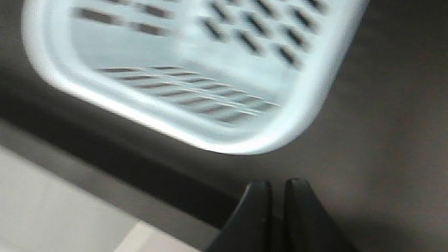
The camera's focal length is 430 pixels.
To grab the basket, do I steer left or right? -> Confirmed: left.
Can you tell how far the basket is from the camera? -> About 37.6 cm.
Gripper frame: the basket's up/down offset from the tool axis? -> Target offset 0.6 cm up.
